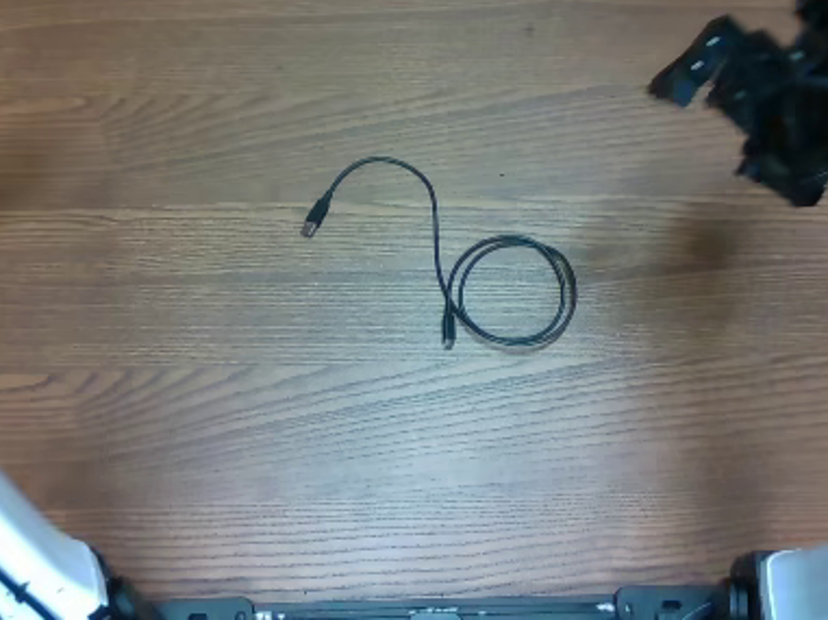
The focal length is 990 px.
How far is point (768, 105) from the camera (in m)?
0.66
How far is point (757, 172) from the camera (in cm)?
76.2
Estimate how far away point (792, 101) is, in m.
0.64
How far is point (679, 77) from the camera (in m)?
0.69
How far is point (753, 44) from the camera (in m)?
0.68
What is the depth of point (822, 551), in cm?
60.4
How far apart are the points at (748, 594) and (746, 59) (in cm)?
37.3
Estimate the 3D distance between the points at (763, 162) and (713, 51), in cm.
8.5
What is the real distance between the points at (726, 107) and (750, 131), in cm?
2.5
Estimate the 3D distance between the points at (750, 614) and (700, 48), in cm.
39.7
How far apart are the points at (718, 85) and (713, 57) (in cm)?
2.7
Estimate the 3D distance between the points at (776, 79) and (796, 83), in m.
0.02
